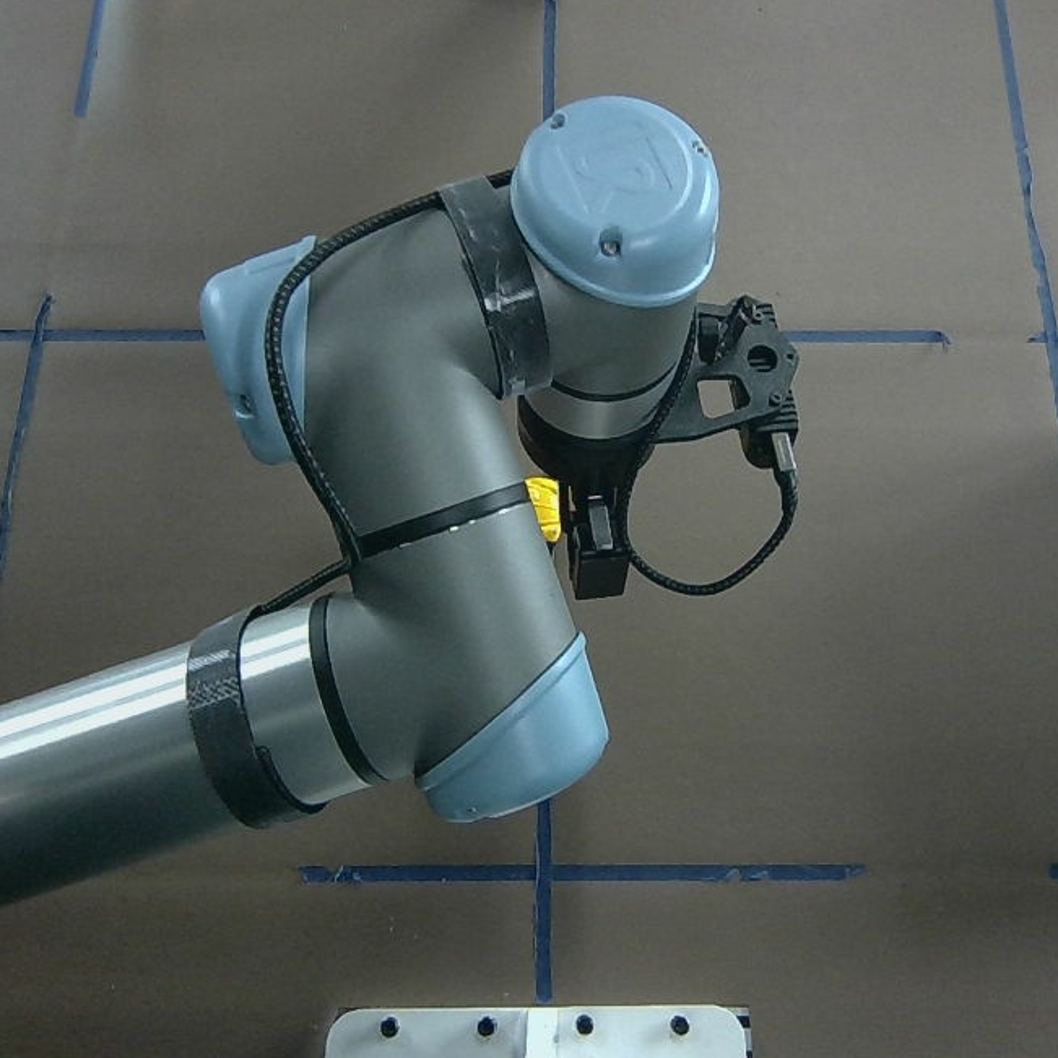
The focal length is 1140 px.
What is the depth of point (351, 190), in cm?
39.1
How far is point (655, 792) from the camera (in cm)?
77.7
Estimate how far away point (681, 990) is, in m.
0.733
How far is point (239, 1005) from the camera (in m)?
0.727
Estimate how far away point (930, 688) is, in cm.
79.9
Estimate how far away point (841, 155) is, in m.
0.966
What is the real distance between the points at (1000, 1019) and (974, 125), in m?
0.696
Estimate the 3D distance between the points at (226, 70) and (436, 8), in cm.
19.3
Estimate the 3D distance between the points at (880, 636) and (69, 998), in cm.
59.2
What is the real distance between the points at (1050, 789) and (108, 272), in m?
0.809
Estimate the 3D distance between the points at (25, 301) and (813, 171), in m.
0.649
